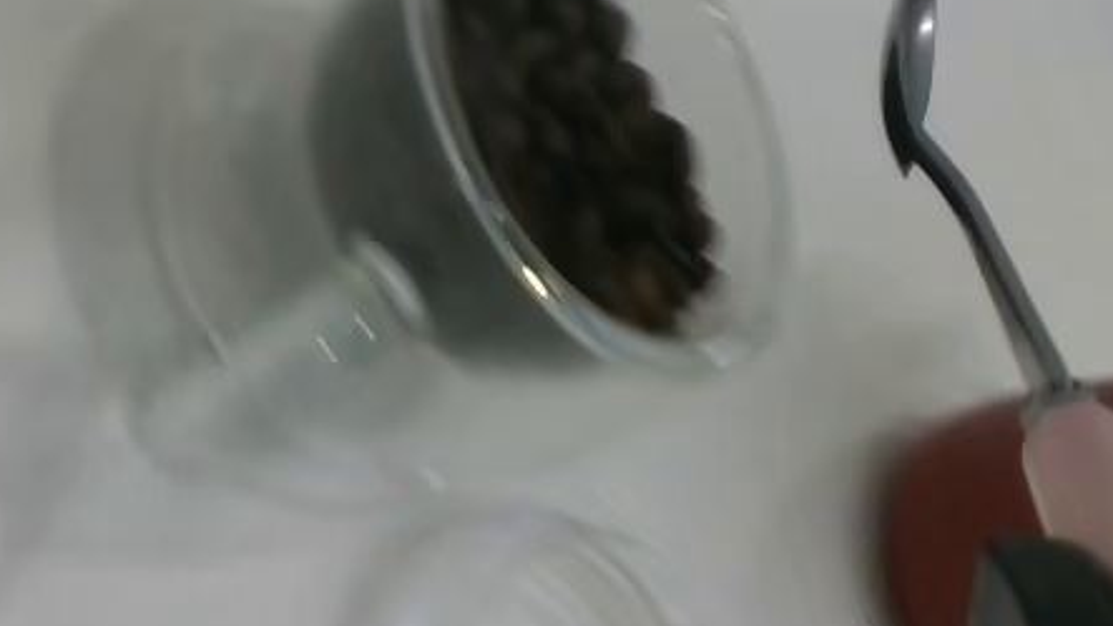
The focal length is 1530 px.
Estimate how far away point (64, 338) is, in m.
0.249
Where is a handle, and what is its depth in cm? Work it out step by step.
Location: (292, 375)
Opposite edges: (254, 329), (325, 427)
Span in the image = sqrt((325 - 254)^2 + (427 - 329)^2) = 121 px
Physical span: about 2.3 cm
Distance = focal length * physical span / span in the image = 1530 * 2.3 / 121 = 29.1 cm
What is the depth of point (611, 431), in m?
0.340
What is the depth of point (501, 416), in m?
0.316
